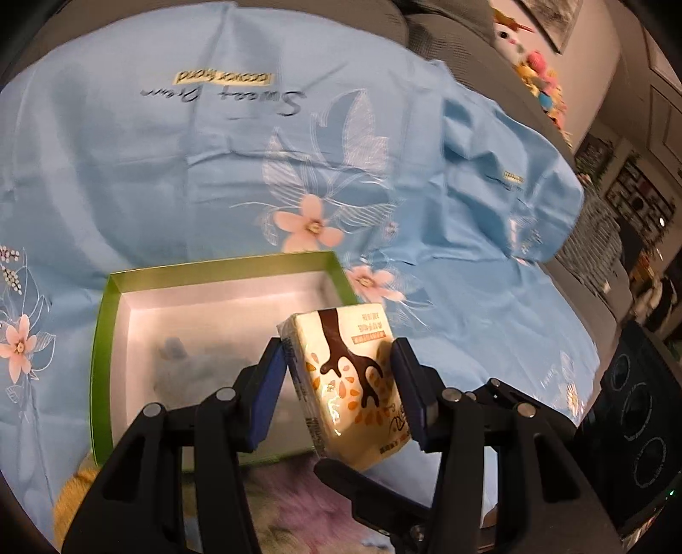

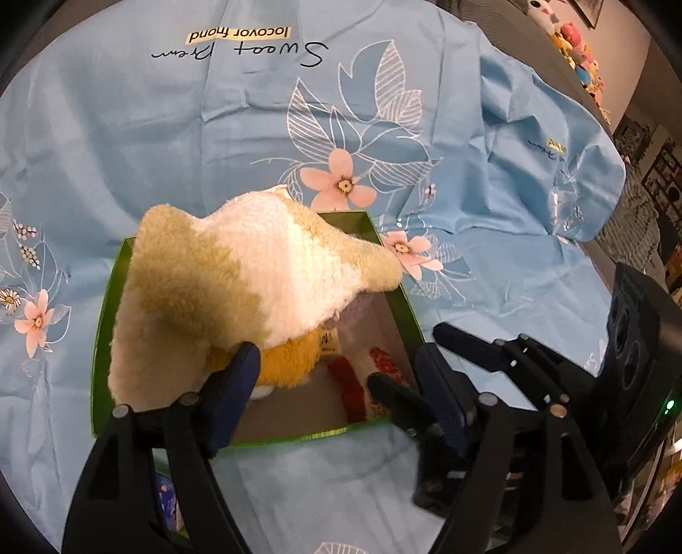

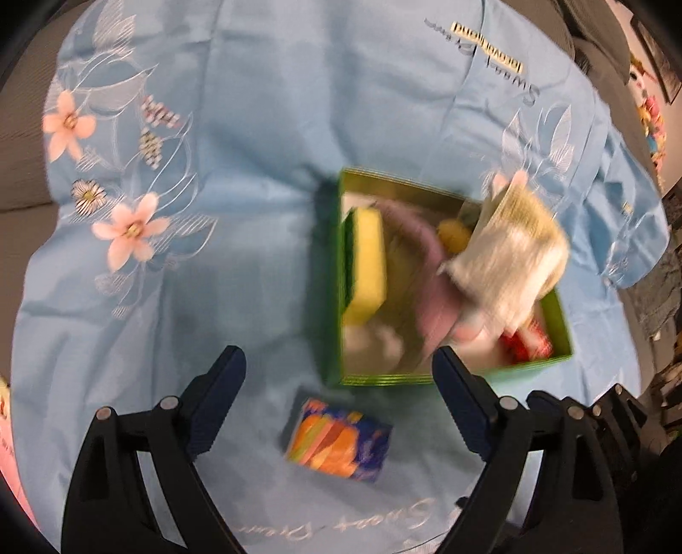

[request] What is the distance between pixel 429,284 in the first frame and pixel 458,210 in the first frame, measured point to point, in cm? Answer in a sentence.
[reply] In the real scene, pixel 429,284 in the first frame and pixel 458,210 in the first frame are separated by 16.2 centimeters, point to point.
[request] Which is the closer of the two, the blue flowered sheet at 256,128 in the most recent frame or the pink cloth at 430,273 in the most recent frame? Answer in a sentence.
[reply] Weighing the blue flowered sheet at 256,128 in the most recent frame against the pink cloth at 430,273 in the most recent frame for camera distance, the nearer is the pink cloth.
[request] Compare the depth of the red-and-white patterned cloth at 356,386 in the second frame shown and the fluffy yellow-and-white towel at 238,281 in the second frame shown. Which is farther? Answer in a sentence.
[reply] When the red-and-white patterned cloth at 356,386 in the second frame shown and the fluffy yellow-and-white towel at 238,281 in the second frame shown are compared by camera distance, the farther is the red-and-white patterned cloth.
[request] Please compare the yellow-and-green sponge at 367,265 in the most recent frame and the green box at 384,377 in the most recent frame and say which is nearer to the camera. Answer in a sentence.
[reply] Between the green box at 384,377 in the most recent frame and the yellow-and-green sponge at 367,265 in the most recent frame, the nearer to the camera turns out to be the green box.
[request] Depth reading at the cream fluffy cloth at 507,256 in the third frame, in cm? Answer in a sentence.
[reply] The cream fluffy cloth at 507,256 in the third frame sits 13.2 centimeters from the camera.
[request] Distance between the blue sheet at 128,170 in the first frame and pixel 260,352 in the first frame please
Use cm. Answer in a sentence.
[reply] From the blue sheet at 128,170 in the first frame to pixel 260,352 in the first frame it is 24.6 centimeters.
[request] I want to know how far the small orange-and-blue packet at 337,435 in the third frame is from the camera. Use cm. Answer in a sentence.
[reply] Looking through the camera, the small orange-and-blue packet at 337,435 in the third frame is about 16.5 centimeters away.
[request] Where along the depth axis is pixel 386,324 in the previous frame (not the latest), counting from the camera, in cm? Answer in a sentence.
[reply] The depth of pixel 386,324 in the previous frame (not the latest) is 23.8 centimeters.
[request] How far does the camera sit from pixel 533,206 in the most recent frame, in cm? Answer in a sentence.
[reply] Pixel 533,206 in the most recent frame is at a depth of 12.7 centimeters.
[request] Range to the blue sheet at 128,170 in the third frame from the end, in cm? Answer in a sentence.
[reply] The z-distance from the camera to the blue sheet at 128,170 in the third frame from the end is 18.0 centimeters.
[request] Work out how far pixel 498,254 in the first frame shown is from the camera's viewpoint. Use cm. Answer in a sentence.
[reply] The camera sees pixel 498,254 in the first frame shown at a depth of 58.3 centimeters.
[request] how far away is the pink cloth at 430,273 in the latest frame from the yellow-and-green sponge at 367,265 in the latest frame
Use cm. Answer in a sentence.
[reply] The distance of the yellow-and-green sponge at 367,265 in the latest frame from the pink cloth at 430,273 in the latest frame is about 5.0 centimeters.
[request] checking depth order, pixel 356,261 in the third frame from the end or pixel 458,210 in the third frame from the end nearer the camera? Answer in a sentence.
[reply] Of pixel 356,261 in the third frame from the end and pixel 458,210 in the third frame from the end, the shallower in depth is pixel 356,261 in the third frame from the end.
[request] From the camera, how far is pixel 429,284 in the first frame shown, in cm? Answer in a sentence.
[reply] From the lens, pixel 429,284 in the first frame shown is about 45.4 centimeters away.
